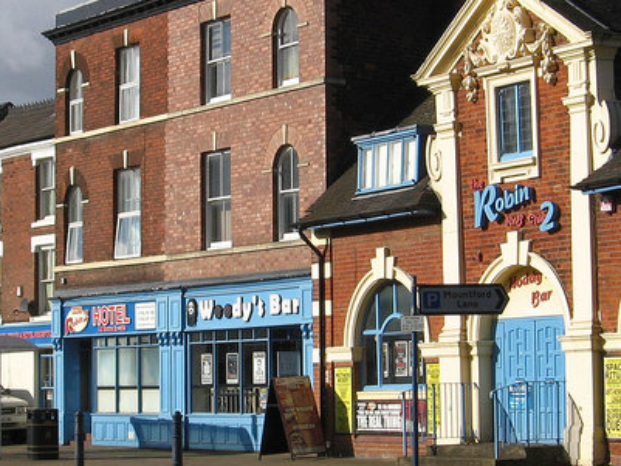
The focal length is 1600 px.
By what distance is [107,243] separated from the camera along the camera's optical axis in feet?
127

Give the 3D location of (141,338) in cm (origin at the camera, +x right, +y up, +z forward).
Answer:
(-398, -248, 3786)

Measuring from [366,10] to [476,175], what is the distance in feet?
19.9

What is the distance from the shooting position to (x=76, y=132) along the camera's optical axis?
1577 inches

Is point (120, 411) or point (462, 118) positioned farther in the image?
point (120, 411)

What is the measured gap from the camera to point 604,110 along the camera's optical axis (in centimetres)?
2602

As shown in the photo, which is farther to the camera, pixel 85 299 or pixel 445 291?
pixel 85 299

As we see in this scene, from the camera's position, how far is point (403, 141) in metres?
30.2

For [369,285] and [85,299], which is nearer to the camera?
[369,285]

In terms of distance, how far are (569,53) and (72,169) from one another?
17.1 metres

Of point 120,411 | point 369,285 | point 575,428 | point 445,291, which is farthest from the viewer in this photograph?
point 120,411

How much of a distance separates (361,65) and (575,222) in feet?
26.4

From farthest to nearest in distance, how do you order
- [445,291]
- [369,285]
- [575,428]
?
[369,285] > [575,428] > [445,291]

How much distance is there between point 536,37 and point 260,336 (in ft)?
33.4

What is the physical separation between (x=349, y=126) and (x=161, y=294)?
270 inches

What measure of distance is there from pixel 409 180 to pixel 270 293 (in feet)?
16.3

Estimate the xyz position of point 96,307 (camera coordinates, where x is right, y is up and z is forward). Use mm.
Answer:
(-5208, -1809, 39085)

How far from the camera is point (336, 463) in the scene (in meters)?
29.4

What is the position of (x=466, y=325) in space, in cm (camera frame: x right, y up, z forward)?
(280, -166, 2872)

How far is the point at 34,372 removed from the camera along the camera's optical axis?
43032 mm

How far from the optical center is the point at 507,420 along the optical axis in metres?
28.1

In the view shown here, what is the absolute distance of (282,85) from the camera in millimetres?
33714

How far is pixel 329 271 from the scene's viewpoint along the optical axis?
105 ft
